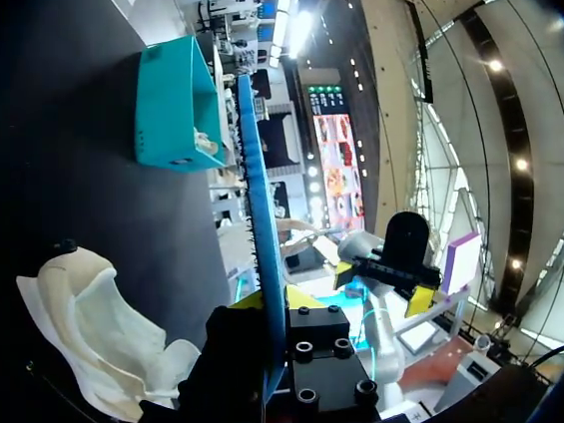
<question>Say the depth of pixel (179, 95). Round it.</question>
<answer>0.34 metres.</answer>
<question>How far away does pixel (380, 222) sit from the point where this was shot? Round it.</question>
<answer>6.09 metres.</answer>
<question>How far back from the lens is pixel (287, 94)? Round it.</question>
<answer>6.36 metres.</answer>
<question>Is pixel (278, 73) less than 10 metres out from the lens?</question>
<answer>Yes.</answer>
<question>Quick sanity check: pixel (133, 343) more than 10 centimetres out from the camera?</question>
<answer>Yes.</answer>
